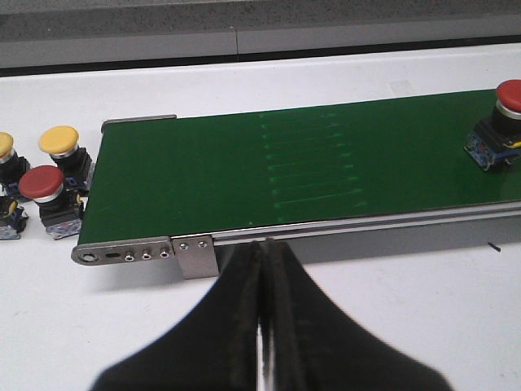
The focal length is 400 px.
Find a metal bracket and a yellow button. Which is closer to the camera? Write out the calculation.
Metal bracket: at (194, 252), depth ≈ 34.5 cm
Yellow button: at (59, 140), depth ≈ 40.0 cm
Comparison: 34.5 < 40.0
Closer: metal bracket
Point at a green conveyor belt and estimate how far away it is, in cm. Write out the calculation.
Pixel: (221, 173)
Edges: (92, 183), (464, 151)
Apparent size = √((464 − 92)² + (183 − 151)²) = 373 px
Actual size ≈ 35.1 cm
Distance = focal length × actual size / apparent size = 400 × 35.1 / 373 = 37.6 cm
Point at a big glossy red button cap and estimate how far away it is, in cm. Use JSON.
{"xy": [42, 181], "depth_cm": 36.5}
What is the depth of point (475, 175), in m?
0.36
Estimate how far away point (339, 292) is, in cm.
37.1
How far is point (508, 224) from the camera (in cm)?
41.4
